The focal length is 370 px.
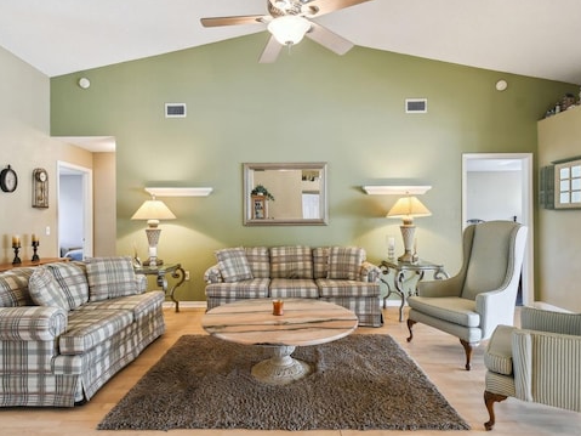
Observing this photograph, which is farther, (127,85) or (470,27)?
(127,85)

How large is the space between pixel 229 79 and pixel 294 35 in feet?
8.75

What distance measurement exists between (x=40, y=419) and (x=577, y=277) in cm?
538

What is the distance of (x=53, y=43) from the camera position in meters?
4.31

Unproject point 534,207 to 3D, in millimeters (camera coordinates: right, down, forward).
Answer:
(3304, -145, 5129)

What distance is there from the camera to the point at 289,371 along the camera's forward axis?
110 inches

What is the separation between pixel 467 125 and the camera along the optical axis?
5.12 meters

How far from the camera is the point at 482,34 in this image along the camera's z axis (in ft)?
14.1

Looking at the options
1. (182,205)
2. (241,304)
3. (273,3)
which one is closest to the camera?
(273,3)

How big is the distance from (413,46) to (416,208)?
6.88ft

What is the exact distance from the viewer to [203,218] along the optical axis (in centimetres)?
508

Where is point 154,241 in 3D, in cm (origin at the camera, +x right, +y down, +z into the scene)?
(-174, 30, 473)

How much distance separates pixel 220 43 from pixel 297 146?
5.71 feet

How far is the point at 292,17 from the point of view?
254 cm

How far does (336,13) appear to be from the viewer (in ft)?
14.2

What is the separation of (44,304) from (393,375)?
8.52ft

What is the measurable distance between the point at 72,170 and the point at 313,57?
412 cm

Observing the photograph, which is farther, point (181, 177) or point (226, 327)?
point (181, 177)

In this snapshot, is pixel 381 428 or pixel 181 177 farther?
pixel 181 177

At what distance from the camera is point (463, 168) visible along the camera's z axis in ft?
16.8

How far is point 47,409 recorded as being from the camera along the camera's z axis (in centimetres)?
238

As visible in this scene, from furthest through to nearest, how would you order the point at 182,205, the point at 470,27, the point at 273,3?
the point at 182,205 > the point at 470,27 > the point at 273,3

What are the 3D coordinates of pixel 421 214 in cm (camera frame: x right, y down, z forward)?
(159, -4, 457)
